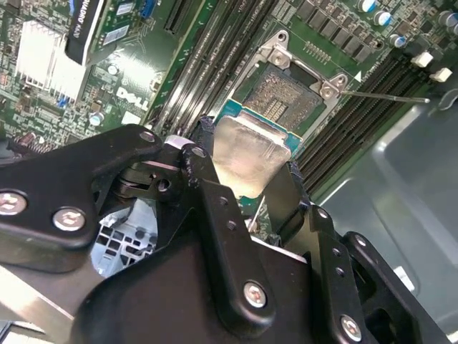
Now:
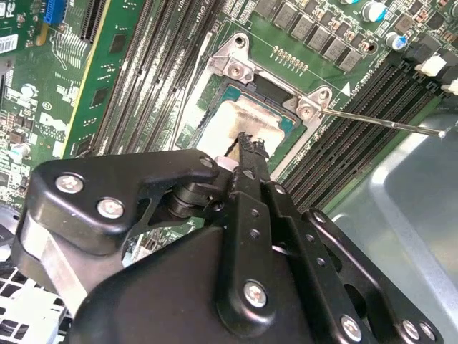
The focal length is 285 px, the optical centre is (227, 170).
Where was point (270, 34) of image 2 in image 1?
[305, 32]
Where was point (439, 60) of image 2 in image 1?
[428, 55]
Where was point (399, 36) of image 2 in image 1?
[400, 37]
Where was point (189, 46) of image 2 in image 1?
[243, 38]
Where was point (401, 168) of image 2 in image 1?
[397, 140]
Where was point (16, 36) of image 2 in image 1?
[128, 26]
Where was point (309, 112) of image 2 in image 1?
[330, 93]
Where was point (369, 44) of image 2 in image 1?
[377, 42]
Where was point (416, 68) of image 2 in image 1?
[412, 61]
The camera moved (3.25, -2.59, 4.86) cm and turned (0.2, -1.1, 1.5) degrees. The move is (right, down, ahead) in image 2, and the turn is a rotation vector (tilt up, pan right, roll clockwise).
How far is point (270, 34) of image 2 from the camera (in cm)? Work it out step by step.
Same point in image 1: (305, 32)
Lens distortion: small
With the camera's turn undone = (305, 32) rotated by (-0.2, 1.1, -1.5) degrees = (307, 30)
Parallax in x = 307 - 270 = 37 px
Pixels from centre = 307 - 227 = 80 px
Depth = (focal length × move right - pixels from centre × move ahead) / parallax = (285 × 3.25 - 80 × 4.86) / 37 = (926.25 - 388.8) / 37 = 537.45 / 37 = 14.5 cm
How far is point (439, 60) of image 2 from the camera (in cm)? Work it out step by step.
Same point in image 1: (428, 55)
Lens distortion: small
With the camera's turn undone = (428, 55) rotated by (-0.2, 1.1, -1.5) degrees = (433, 49)
Parallax in y = 49 - 60 = -11 px
Pixels from centre = 49 - 170 = -121 px
Depth = (focal length × move down - pixels from centre × move ahead) / parallax = (285 × (-2.59) - (-121) × 4.86) / (-11) = (-738.15 - (-588.06)) / (-11) = -150.09 / (-11) = 13.6 cm
